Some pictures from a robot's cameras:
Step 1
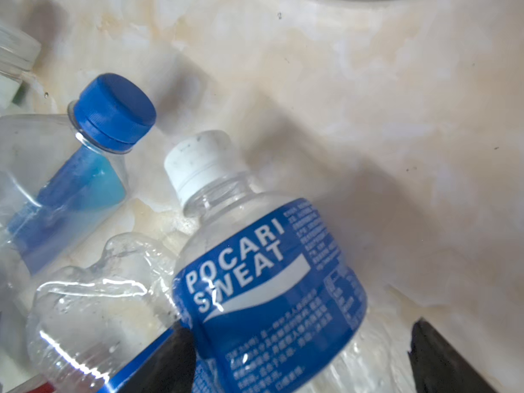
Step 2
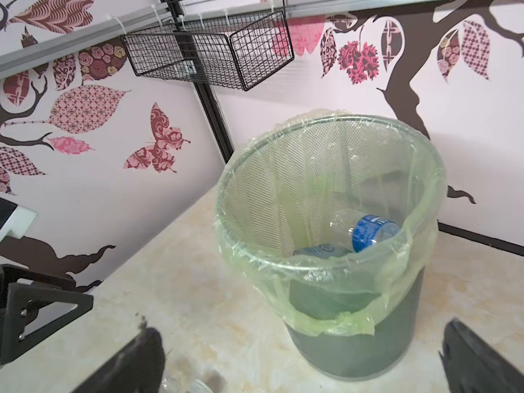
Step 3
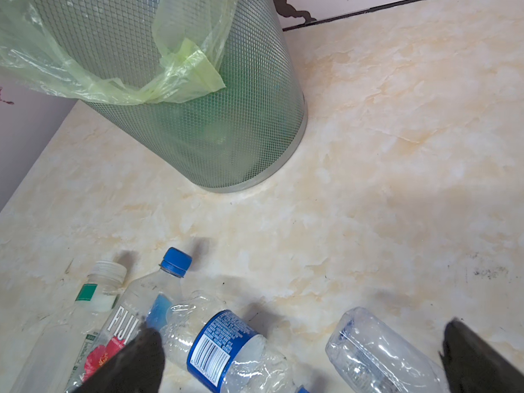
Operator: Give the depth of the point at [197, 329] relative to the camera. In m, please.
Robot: 0.280 m.
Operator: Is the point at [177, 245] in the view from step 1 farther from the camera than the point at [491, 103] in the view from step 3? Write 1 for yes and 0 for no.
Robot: 0
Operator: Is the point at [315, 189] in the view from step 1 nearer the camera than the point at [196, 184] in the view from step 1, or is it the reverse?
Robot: The point at [196, 184] in the view from step 1.
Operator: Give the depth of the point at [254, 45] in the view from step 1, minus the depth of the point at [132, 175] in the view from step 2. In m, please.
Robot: -0.643 m.
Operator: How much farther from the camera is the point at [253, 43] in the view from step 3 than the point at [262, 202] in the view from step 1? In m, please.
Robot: 0.166 m.
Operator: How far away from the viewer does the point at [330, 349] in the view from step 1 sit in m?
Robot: 0.089 m.
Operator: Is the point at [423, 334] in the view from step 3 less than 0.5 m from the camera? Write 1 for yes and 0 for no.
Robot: 1
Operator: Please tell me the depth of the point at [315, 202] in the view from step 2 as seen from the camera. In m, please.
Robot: 0.494 m.
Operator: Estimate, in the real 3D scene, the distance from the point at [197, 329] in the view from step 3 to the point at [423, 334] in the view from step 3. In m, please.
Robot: 0.199 m.
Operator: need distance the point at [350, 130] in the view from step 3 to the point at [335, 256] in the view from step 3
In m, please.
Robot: 0.160 m.
